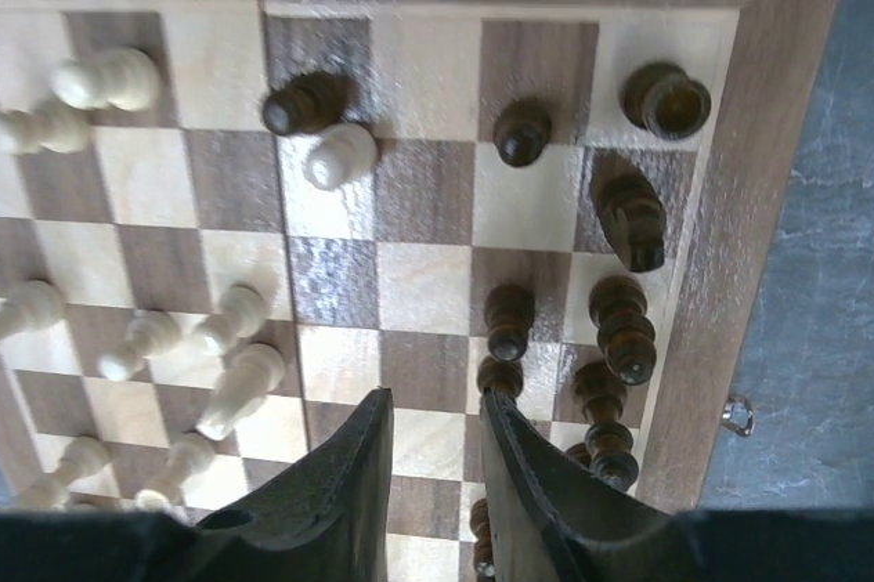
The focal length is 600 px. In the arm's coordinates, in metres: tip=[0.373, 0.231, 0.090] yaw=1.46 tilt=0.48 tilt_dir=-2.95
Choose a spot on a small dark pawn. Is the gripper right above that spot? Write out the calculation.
Small dark pawn: at (509, 307)
Where the gripper would land: (459, 325)
Offset right in the picture ≈ 0.017 m
Offset up in the picture ≈ 0.011 m
Picture right, in the arm's axes = (cos(yaw), sin(yaw)) = (cos(1.46), sin(1.46)) = (0.111, 0.994)
Picture up, in the arm's axes = (-sin(yaw), cos(yaw)) = (-0.994, 0.111)
Move = offset right × picture right + offset up × picture up = 0.017 × (0.111, 0.994) + 0.011 × (-0.994, 0.111) = (-0.009, 0.018) m
Target = tip + move = (0.373, 0.231) + (-0.009, 0.018) = (0.364, 0.249) m
Length of the move = √((-0.009)² + 0.018²) = 0.02012 m
Lined up (within 0.02 m)? 0.02012 ≥ 0.02, so no
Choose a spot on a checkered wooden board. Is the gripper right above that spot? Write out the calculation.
Checkered wooden board: at (159, 217)
Where the gripper would land: (459, 325)
Offset right in the picture ≈ -0.096 m
Offset up in the picture ≈ 0.034 m
Picture right, in the arm's axes = (cos(yaw), sin(yaw)) = (cos(1.46), sin(1.46)) = (0.111, 0.994)
Picture up, in the arm's axes = (-sin(yaw), cos(yaw)) = (-0.994, 0.111)
Move = offset right × picture right + offset up × picture up = -0.096 × (0.111, 0.994) + 0.034 × (-0.994, 0.111) = (-0.044, -0.092) m
Target = tip + move = (0.373, 0.231) + (-0.044, -0.092) = (0.329, 0.139) m
Length of the move = √((-0.044)² + (-0.092)²) = 0.102 m
Lined up (within 0.02 m)? 0.102 ≥ 0.02, so no
